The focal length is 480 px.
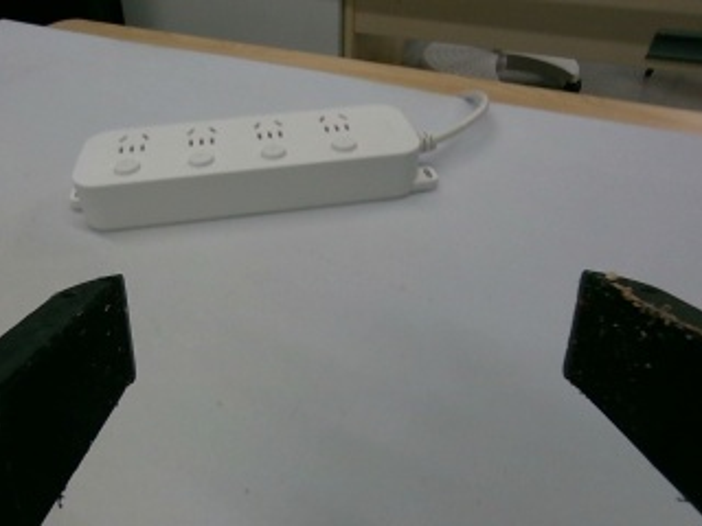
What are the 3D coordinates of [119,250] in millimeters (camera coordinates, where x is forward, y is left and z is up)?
(257, 131, 7)

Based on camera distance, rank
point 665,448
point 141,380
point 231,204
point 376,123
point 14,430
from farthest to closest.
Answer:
1. point 376,123
2. point 231,204
3. point 141,380
4. point 665,448
5. point 14,430

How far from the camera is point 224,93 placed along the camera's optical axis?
1.370 feet

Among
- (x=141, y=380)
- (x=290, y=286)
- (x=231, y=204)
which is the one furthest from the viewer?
(x=231, y=204)

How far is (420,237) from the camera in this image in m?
0.28

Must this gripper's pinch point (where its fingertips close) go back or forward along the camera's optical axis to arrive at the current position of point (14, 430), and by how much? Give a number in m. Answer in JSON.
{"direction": "back", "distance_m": 0.055}

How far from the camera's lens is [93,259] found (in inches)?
9.89

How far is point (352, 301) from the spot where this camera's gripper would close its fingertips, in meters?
0.12

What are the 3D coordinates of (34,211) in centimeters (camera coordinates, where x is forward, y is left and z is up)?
(28.2, 20.0, 3.3)

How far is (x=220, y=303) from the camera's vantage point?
0.23m

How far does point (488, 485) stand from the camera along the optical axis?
174mm

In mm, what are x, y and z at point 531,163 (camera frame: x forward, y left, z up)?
(341, -124, 69)

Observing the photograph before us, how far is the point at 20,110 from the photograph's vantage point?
38.5 cm

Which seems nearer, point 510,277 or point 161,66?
point 510,277

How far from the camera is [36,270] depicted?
0.24 meters

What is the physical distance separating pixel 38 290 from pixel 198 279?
8.3 centimetres

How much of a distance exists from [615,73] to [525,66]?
32.5cm

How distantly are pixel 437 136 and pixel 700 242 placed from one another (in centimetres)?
15.9

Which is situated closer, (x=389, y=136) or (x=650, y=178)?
(x=389, y=136)

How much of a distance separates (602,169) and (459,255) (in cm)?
14.4

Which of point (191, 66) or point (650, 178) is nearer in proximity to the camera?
point (650, 178)

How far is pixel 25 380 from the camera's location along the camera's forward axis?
0.06m

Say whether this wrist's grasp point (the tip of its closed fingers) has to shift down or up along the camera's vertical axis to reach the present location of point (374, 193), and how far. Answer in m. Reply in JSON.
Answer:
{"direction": "up", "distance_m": 0.051}

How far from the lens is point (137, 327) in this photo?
217 mm

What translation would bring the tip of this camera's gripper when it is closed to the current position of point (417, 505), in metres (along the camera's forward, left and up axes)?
(0.054, -0.025, -0.075)

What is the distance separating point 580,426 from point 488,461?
42mm

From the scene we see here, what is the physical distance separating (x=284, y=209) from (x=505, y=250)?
0.422 ft
